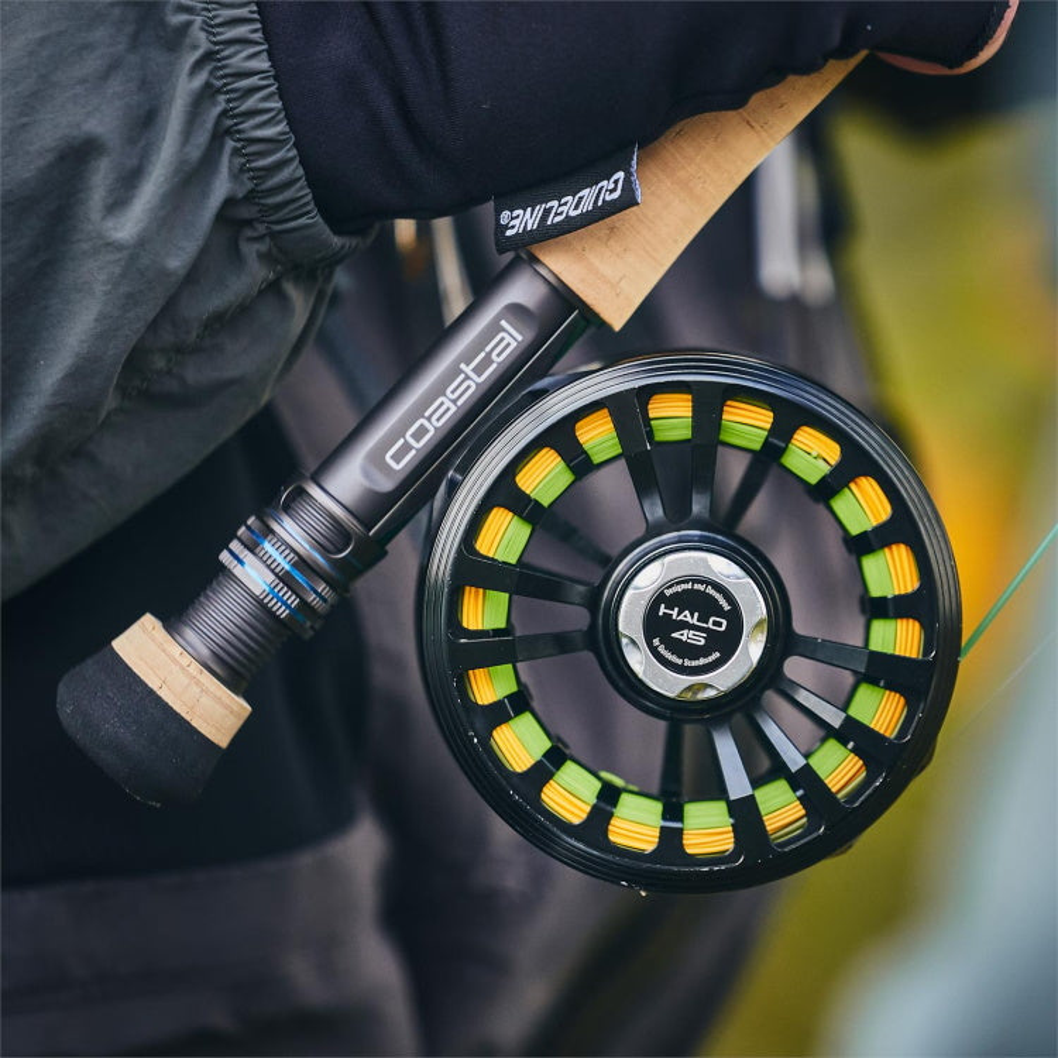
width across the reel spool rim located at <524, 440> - 9.5 cm
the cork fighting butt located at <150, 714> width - 2.9 cm
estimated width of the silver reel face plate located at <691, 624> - 2.6 cm
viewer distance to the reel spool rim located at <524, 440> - 29.4 cm
